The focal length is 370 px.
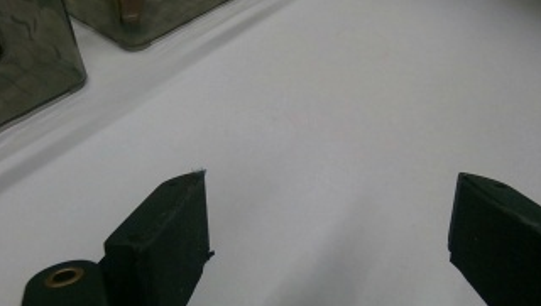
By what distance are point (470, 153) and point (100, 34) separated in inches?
9.45

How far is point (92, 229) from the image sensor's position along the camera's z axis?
0.521 feet

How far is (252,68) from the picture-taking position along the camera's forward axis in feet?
0.79

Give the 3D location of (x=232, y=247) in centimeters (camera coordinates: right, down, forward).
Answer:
(-1.6, 4.1, 15.9)

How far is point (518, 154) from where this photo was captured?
21.6cm

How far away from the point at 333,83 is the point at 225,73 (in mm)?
70

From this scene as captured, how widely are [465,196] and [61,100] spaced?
200 millimetres

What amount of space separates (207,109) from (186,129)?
1.9 centimetres

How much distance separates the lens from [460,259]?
0.09 m

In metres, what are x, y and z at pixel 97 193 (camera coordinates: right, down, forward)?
(-0.078, 0.019, 0.170)

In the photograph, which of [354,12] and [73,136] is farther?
[354,12]

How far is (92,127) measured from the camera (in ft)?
0.64

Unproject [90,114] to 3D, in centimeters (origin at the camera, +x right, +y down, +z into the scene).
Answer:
(-9.4, -2.0, 20.0)

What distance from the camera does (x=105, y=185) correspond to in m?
0.17

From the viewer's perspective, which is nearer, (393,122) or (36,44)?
(36,44)

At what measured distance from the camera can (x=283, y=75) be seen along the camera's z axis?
0.24m

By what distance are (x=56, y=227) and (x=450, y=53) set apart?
0.930 feet

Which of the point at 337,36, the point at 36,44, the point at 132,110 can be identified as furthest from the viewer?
the point at 337,36

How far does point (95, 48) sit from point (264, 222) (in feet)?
0.51

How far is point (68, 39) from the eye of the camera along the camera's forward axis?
18.7 centimetres

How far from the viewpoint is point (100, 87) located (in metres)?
0.21

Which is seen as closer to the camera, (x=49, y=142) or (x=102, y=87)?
(x=49, y=142)

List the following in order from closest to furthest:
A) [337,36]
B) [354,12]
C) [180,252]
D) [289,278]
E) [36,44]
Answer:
[180,252], [289,278], [36,44], [337,36], [354,12]
